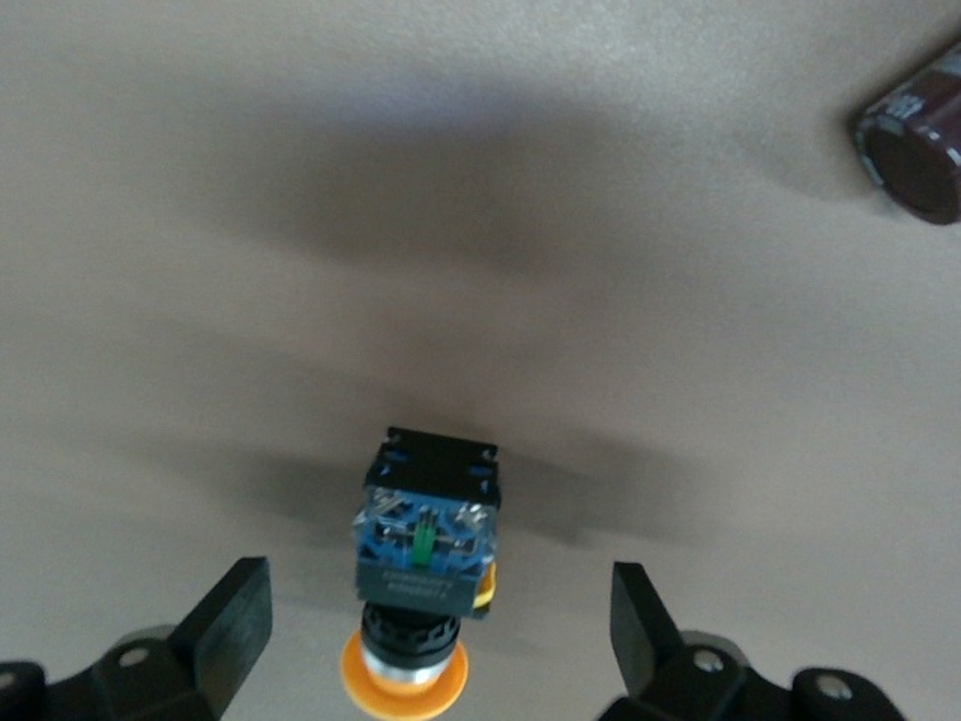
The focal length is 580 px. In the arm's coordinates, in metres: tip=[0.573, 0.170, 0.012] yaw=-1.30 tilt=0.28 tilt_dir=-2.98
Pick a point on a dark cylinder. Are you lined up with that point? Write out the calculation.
Dark cylinder: pixel (909, 134)
Spot straight below the gripper: (446, 574)
Offset right in the image ≈ 0.094 m
Offset up in the image ≈ 0.115 m
Image right, in the arm's axes = (cos(yaw), sin(yaw)) = (cos(-1.30), sin(-1.30)) = (0.267, -0.964)
Image up, in the arm's axes = (-sin(yaw), cos(yaw)) = (0.964, 0.267)
Move = offset right × image right + offset up × image up = 0.094 × (0.267, -0.964) + 0.115 × (0.964, 0.267) = (0.136, -0.060) m
Target = tip + move = (0.573, 0.170) + (0.136, -0.060) = (0.709, 0.110) m
Length of the move = √(0.136² + (-0.060)²) = 0.149 m
Lined up (within 0.02 m)? 0.149 ≥ 0.02, so no
